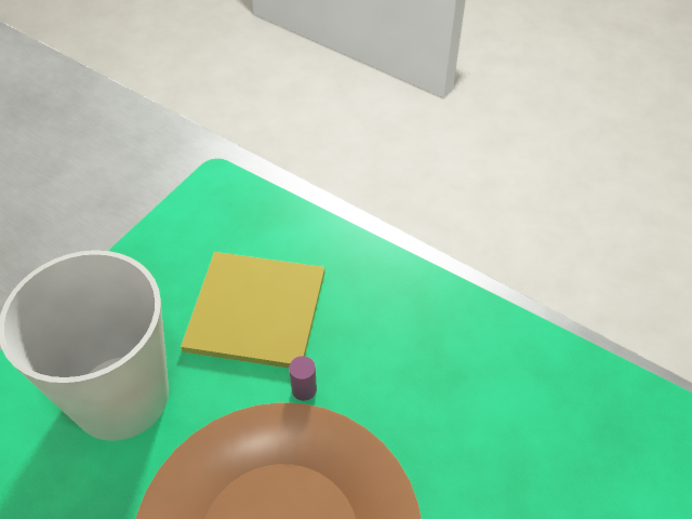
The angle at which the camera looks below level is 52 degrees.
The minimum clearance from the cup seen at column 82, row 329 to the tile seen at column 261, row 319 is 16 millimetres.
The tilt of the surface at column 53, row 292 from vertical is 8 degrees.
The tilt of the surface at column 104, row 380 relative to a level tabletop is 83 degrees.
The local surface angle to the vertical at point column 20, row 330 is 8 degrees.
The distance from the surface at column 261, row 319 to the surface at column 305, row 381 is 66 millimetres.
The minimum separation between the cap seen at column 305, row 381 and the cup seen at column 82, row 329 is 72 millimetres.
